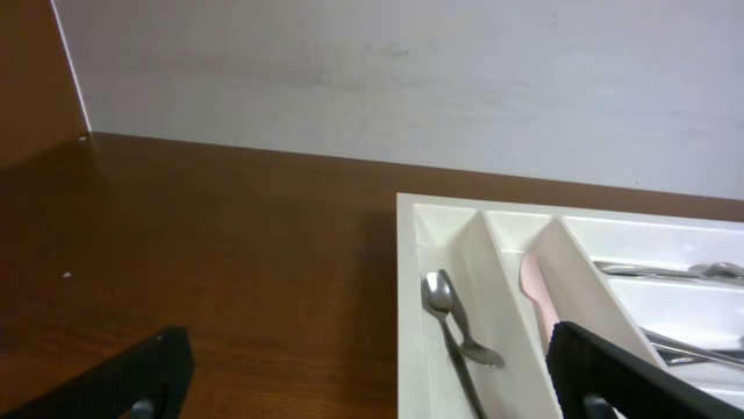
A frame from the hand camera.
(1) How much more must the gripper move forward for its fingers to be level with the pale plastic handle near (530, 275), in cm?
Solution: Close to 24 centimeters.
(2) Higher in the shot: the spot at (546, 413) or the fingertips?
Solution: The fingertips are higher in the shot.
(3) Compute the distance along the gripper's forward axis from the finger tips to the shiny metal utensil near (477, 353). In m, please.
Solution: That'd be 0.15 meters.
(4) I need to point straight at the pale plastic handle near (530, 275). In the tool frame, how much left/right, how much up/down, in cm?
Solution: The in-plane displacement from the gripper axis to the pale plastic handle near (530, 275) amounts to 16 centimeters right and 15 centimeters down.
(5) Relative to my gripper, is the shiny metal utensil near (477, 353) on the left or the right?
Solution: Right, no doubt.
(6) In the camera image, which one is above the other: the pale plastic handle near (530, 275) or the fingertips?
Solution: In the camera image, the pale plastic handle near (530, 275) is above the fingertips.
